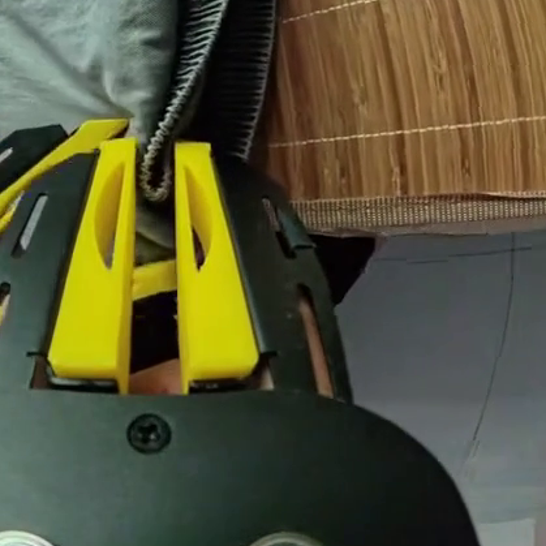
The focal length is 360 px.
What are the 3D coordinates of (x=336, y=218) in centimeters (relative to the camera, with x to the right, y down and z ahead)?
(3.6, -2.9, 20.5)

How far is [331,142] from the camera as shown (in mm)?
189

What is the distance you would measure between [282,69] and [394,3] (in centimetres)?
7.1

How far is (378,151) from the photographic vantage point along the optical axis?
0.603ft

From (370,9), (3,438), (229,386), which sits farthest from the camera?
(370,9)

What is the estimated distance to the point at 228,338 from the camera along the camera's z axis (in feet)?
0.238

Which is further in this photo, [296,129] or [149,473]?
[296,129]

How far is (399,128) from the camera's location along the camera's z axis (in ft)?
0.577

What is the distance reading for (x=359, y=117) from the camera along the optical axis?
18.0cm

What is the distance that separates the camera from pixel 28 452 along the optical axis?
0.044 metres

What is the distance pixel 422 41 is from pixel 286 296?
15.4 cm

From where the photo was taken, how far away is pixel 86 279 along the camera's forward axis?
7.0 cm

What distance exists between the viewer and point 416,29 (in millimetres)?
153

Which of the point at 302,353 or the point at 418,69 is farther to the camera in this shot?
the point at 418,69

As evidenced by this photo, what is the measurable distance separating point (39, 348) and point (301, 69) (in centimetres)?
18.2

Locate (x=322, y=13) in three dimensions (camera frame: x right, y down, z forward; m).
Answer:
(0.035, -0.131, 0.162)

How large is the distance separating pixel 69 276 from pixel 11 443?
1.47 inches

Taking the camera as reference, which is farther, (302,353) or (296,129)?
(296,129)

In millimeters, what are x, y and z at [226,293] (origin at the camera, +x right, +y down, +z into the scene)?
(-10, 4, 78)

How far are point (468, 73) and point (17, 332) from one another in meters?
0.204

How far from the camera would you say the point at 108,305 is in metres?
0.069

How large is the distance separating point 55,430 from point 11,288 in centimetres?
3.4

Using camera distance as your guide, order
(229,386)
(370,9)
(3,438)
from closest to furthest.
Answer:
(3,438)
(229,386)
(370,9)
